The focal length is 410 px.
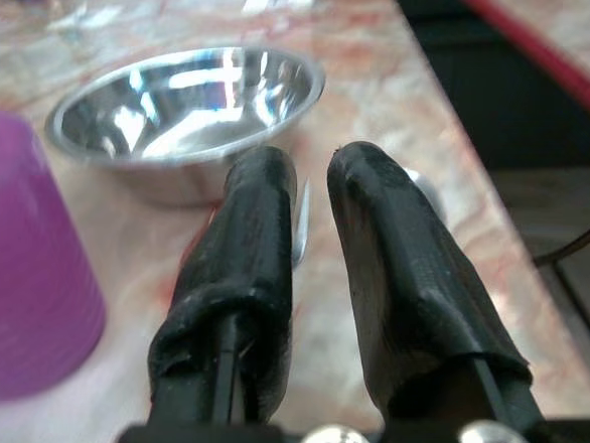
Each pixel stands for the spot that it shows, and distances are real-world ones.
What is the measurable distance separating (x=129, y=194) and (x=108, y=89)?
7.1cm

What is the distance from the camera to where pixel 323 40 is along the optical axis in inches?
15.95

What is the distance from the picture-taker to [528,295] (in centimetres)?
15.7

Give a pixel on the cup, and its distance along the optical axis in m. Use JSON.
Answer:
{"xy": [28, 265], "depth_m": 0.120}

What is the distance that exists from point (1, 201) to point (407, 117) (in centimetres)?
22.7

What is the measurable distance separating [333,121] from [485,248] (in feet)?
0.437

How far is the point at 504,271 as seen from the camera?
0.548ft

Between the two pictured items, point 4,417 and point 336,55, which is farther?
point 336,55

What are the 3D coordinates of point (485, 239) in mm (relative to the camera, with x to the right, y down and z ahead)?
(87, 8, 179)

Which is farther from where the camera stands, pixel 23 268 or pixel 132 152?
pixel 132 152

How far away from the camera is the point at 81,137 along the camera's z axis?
0.715 feet

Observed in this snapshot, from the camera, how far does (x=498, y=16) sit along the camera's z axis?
40.5 centimetres

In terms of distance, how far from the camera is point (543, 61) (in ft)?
1.075

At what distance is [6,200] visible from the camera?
0.358ft

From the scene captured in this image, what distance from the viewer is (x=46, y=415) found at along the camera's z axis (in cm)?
13.6

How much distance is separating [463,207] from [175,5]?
632 millimetres

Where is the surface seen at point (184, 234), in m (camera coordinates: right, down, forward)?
(-0.055, 0.006, 0.198)

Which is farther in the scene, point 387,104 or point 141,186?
point 387,104
